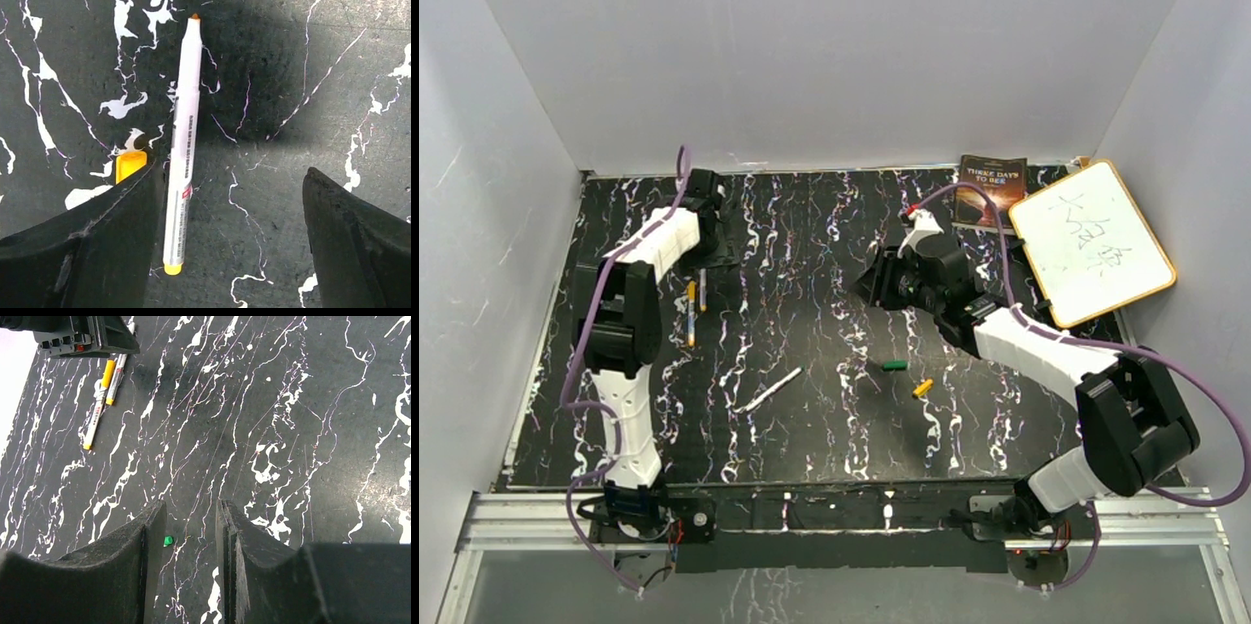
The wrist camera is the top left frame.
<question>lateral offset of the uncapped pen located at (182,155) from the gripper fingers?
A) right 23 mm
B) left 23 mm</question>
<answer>B</answer>
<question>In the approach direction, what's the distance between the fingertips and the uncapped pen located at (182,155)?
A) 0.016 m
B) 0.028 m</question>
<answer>A</answer>
